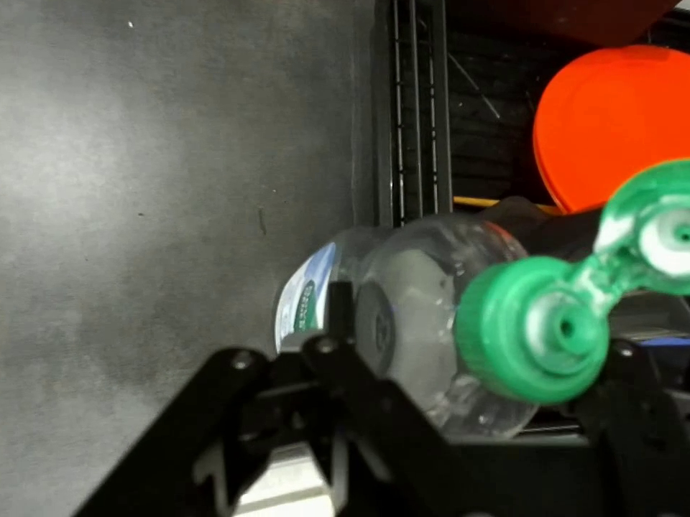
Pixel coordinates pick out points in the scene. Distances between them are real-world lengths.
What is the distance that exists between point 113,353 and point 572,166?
283 mm

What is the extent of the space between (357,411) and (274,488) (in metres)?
0.224

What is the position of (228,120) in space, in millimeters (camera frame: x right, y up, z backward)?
(-72, 86, -328)

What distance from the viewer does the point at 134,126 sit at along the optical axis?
30.9 centimetres

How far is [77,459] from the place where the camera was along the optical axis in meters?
0.271

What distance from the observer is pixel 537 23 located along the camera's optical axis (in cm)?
34.6

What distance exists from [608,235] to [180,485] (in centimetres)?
9.1

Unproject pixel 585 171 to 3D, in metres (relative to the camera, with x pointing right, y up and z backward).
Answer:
(0.144, 0.052, -0.315)

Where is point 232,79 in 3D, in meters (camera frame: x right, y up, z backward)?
(-0.071, 0.113, -0.333)

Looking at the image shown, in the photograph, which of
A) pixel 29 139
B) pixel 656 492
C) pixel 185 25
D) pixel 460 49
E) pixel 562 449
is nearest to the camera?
pixel 656 492

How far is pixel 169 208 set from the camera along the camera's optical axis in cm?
30.7

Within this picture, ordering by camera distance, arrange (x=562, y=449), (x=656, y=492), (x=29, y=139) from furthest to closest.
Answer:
(x=29, y=139)
(x=562, y=449)
(x=656, y=492)

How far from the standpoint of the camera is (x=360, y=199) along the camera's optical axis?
0.345m

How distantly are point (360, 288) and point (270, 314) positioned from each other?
176 millimetres

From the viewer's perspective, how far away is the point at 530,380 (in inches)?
4.05

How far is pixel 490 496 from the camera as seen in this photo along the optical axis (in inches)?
2.83

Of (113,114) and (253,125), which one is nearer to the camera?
(113,114)

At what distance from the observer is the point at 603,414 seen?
9.5 centimetres

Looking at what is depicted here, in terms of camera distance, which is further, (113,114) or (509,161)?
(509,161)

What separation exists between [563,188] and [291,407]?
0.816 feet

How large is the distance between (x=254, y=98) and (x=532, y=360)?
280mm

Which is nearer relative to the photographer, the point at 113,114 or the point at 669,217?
the point at 669,217

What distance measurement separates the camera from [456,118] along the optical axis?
352mm
